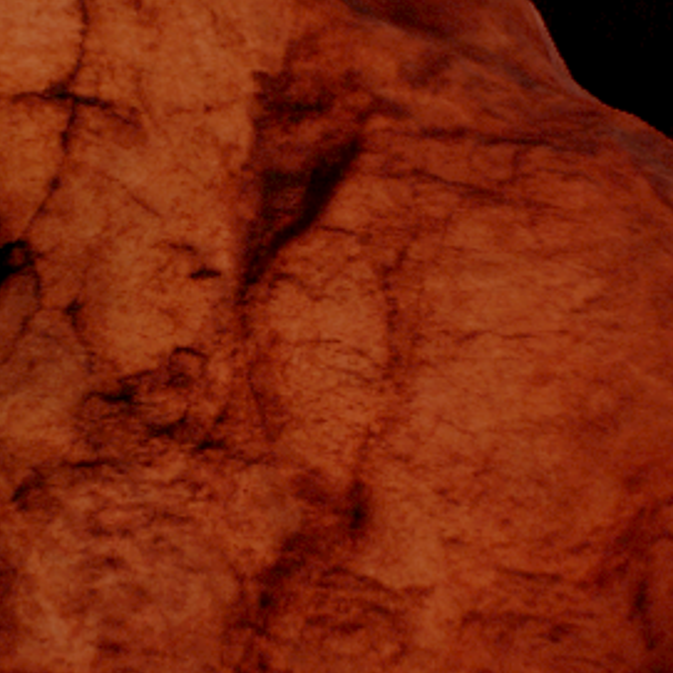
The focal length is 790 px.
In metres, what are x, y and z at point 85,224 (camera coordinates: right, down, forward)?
(-2.30, -1.02, 7.02)

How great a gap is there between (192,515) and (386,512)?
58.8 inches

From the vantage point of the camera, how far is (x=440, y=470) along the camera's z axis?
21.2 ft

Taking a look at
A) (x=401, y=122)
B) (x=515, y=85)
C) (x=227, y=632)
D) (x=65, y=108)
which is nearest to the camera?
(x=227, y=632)

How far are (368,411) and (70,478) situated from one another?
2381 millimetres

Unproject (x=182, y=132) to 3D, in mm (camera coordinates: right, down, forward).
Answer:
(-1494, -1939, 7484)

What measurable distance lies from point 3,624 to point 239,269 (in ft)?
11.0

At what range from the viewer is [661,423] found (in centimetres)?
757

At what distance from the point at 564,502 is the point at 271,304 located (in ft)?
9.59

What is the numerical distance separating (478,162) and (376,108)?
1151mm

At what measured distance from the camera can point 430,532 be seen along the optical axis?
624cm

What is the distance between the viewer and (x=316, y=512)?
19.8 feet

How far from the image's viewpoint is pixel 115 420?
592 centimetres

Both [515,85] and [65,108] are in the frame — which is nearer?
[65,108]

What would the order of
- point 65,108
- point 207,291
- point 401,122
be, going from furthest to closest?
point 401,122 → point 65,108 → point 207,291

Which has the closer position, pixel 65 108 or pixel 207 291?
pixel 207 291

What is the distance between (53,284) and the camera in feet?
21.9

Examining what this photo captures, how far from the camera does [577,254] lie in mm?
7919

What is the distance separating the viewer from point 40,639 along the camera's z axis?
520cm

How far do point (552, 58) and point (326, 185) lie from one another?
5.15 m

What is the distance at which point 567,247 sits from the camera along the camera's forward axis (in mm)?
7932

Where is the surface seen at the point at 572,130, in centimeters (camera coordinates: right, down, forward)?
(245, -219, 895)
